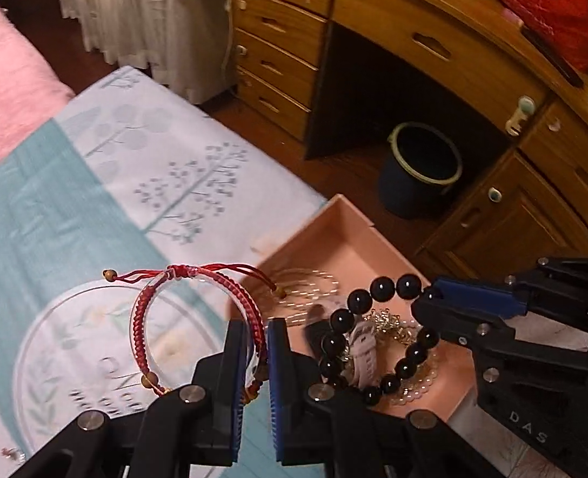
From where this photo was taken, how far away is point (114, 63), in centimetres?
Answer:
I'd say 124.2 cm.
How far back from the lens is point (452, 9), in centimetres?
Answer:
It's roughly 44.4 cm from the lens.
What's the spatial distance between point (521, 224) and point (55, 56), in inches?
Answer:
approx 90.4 in
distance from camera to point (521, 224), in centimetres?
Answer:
I'd estimate 66.4 cm.
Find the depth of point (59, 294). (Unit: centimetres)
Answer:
It's roughly 24.1 cm from the lens.
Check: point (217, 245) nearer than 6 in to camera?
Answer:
no
